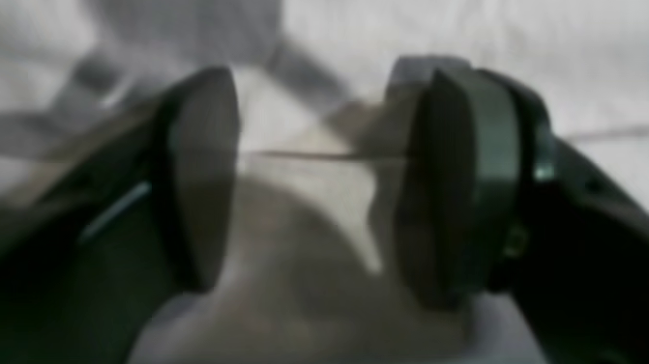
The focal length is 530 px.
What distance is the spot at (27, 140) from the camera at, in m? 0.113
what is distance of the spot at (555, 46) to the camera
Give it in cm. 11.0
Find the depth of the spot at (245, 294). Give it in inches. 4.8
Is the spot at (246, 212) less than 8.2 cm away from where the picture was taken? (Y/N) N
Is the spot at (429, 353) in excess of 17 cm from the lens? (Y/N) N
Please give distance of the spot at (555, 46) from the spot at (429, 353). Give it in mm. 73
